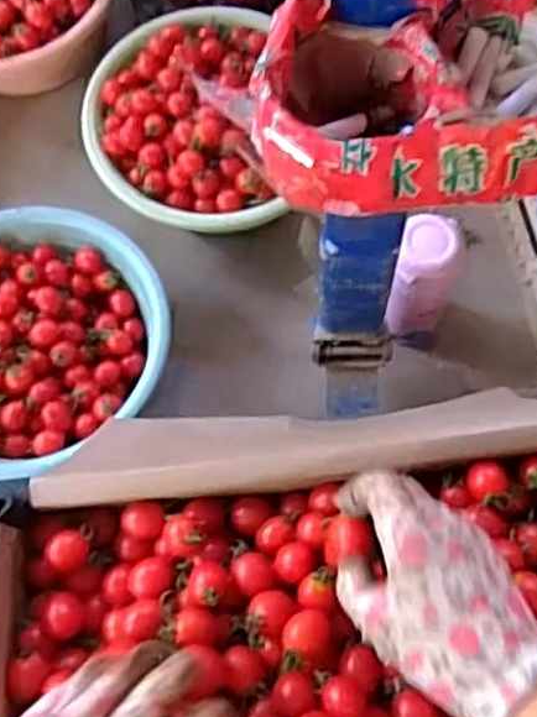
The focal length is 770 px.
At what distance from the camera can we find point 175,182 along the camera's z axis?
2.501ft

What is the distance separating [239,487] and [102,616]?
11.8 cm

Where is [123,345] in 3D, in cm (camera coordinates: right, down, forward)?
(-14.0, -1.3, 75.8)

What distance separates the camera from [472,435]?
0.472m

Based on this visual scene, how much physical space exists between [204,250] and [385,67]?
53.0cm

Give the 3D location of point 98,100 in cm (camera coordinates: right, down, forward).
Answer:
(-17.2, -26.2, 79.6)

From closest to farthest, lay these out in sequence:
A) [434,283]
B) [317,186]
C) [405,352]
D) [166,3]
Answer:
[317,186]
[434,283]
[405,352]
[166,3]

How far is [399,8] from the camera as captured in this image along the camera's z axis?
331 mm

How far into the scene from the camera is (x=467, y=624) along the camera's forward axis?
34.6cm

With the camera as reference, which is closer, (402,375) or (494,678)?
(494,678)

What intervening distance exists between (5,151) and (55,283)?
0.228 metres

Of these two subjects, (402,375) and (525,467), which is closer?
(525,467)

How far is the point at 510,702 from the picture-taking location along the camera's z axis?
12.81 inches

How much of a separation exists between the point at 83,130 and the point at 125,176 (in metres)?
0.069

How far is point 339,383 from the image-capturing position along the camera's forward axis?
0.721 metres

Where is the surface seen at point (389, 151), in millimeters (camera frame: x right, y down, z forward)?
(49, -84, 306)

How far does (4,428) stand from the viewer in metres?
0.715

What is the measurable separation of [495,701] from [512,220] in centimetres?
59.7

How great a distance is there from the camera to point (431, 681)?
35.0 centimetres

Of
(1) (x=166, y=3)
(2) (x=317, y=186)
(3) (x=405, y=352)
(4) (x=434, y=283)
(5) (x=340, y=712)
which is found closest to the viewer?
(2) (x=317, y=186)

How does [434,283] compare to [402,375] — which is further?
[402,375]

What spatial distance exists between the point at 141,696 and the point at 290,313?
52.1 centimetres

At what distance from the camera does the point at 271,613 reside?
451 mm
